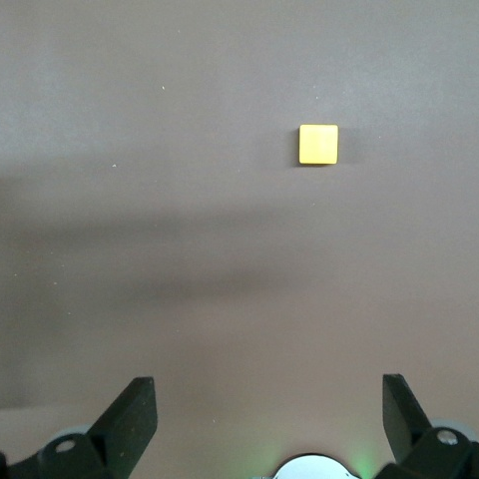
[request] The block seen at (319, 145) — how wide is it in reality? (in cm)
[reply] 5.2 centimeters
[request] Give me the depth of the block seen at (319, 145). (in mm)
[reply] 515 millimeters
